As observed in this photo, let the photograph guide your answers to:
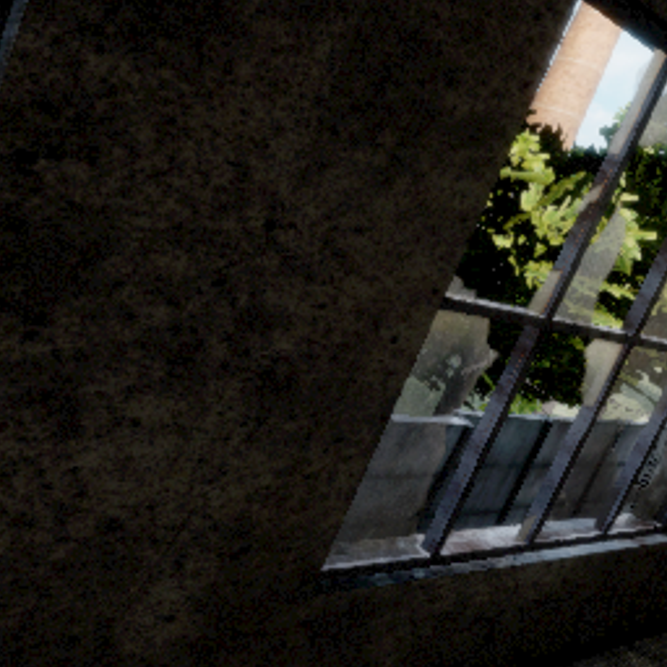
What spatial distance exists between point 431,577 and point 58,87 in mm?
3178

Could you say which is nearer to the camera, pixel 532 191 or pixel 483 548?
pixel 483 548

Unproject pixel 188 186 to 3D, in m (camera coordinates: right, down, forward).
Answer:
(-0.40, -0.41, 2.23)

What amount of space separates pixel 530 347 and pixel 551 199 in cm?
1212

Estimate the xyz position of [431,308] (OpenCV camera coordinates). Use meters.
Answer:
(0.35, -0.11, 3.28)

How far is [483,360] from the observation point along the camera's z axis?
19123 mm

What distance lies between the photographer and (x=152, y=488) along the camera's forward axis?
2673 millimetres

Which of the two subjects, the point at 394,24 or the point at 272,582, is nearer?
the point at 394,24

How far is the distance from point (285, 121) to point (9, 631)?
176cm

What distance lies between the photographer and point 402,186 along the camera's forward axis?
2.85 meters

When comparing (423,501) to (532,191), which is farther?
(532,191)

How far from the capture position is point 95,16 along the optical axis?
182cm

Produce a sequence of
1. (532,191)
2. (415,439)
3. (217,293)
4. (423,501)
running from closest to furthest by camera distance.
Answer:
(217,293), (415,439), (423,501), (532,191)

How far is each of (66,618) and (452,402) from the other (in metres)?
17.1

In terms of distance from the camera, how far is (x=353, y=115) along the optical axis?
2.54 metres

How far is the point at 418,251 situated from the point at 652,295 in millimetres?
2111

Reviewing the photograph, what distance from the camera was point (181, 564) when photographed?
2.94 meters

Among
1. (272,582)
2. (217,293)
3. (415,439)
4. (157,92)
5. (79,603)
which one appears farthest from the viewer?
(415,439)

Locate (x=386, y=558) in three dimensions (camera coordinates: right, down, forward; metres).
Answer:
(0.21, 1.02, 4.10)

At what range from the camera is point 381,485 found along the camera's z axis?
12.9 metres

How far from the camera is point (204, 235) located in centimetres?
235

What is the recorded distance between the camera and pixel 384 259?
2.96 meters

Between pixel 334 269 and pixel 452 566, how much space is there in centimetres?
224
